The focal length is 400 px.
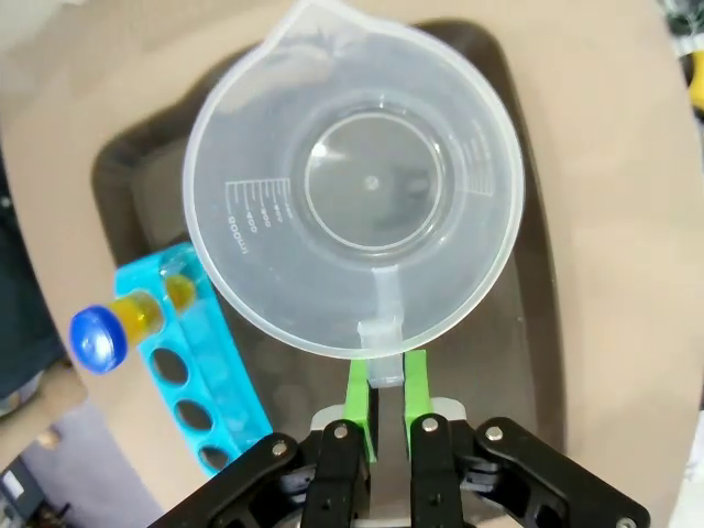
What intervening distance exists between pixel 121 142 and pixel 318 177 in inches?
5.70

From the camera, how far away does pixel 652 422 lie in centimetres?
29.8

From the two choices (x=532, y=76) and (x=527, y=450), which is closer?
(x=527, y=450)

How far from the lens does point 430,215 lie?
0.730ft

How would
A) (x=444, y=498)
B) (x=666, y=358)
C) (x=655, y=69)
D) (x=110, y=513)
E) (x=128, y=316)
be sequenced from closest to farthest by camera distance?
(x=444, y=498) → (x=128, y=316) → (x=655, y=69) → (x=666, y=358) → (x=110, y=513)

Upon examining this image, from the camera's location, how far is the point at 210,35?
0.772 ft

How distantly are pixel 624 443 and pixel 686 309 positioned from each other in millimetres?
145

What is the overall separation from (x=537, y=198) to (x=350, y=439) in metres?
0.188

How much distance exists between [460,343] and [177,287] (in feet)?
0.647

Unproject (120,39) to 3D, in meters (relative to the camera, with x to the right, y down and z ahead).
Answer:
(-0.182, -0.180, 0.236)

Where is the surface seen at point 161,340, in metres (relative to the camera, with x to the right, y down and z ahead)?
(-0.119, 0.043, 0.226)

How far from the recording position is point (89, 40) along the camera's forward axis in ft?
0.771

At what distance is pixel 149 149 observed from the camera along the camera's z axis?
249 millimetres

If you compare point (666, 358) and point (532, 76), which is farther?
point (666, 358)

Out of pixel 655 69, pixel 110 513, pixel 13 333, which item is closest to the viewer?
pixel 655 69

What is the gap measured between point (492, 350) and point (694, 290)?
8.13 inches

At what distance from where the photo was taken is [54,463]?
5.314 feet

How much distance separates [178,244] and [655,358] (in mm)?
408

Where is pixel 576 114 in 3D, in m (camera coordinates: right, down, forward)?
(0.158, -0.110, 0.238)

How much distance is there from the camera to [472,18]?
0.740 ft

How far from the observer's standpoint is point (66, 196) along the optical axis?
270 millimetres

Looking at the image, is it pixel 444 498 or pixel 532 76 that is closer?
pixel 444 498

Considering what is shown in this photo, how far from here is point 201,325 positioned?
9.87 inches
